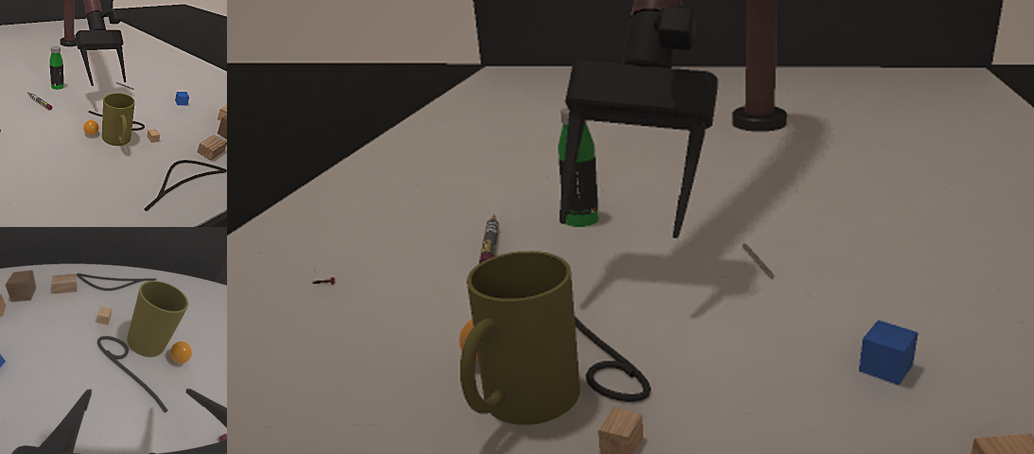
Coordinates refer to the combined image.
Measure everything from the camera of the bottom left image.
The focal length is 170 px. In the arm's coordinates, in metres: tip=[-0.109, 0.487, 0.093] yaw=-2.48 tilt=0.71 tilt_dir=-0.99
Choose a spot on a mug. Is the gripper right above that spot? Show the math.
Mug: pixel (154, 319)
Going straight down, the gripper lands at: (126, 411)
Error right in the picture ≈ 0.025 m
Error up in the picture ≈ 0.101 m
Picture right, in the arm's axes = (cos(yaw), sin(yaw)) = (cos(-2.48), sin(-2.48)) = (-0.789, -0.614)
Picture up, in the arm's axes = (-sin(yaw), cos(yaw)) = (0.614, -0.789)
Move = error right × picture right + error up × picture up = 0.025 × (-0.789, -0.614) + 0.101 × (0.614, -0.789) = (0.042, -0.095) m
Target = tip + move = (-0.109, 0.487) + (0.042, -0.095) = (-0.067, 0.392) m
Distance to move = √(0.042² + (-0.095)²) = 0.104 m
Lined up (within 0.02 m)? 0.104 ≥ 0.02, so no
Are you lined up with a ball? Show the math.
Ball: pixel (181, 352)
Going straight down, the gripper lands at: (126, 411)
Error right in the picture ≈ 0.087 m
Error up in the picture ≈ 0.088 m
Picture right, in the arm's axes = (cos(yaw), sin(yaw)) = (cos(-2.48), sin(-2.48)) = (-0.789, -0.614)
Picture up, in the arm's axes = (-sin(yaw), cos(yaw)) = (0.614, -0.789)
Move = error right × picture right + error up × picture up = 0.087 × (-0.789, -0.614) + 0.088 × (0.614, -0.789) = (-0.015, -0.123) m
Target = tip + move = (-0.109, 0.487) + (-0.015, -0.123) = (-0.124, 0.364) m
Distance to move = √((-0.015)² + (-0.123)²) = 0.124 m
Lined up (within 0.02 m)? 0.124 ≥ 0.02, so no
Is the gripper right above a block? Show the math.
Block: pixel (104, 315)
Going straight down, the gripper lands at: (126, 411)
Error right in the picture ≈ -0.043 m
Error up in the picture ≈ 0.170 m
Picture right, in the arm's axes = (cos(yaw), sin(yaw)) = (cos(-2.48), sin(-2.48)) = (-0.789, -0.614)
Picture up, in the arm's axes = (-sin(yaw), cos(yaw)) = (0.614, -0.789)
Move = error right × picture right + error up × picture up = -0.043 × (-0.789, -0.614) + 0.170 × (0.614, -0.789) = (0.138, -0.108) m
Target = tip + move = (-0.109, 0.487) + (0.138, -0.108) = (0.029, 0.379) m
Distance to move = √(0.138² + (-0.108)²) = 0.175 m
Lined up (within 0.02 m)? 0.175 ≥ 0.02, so no
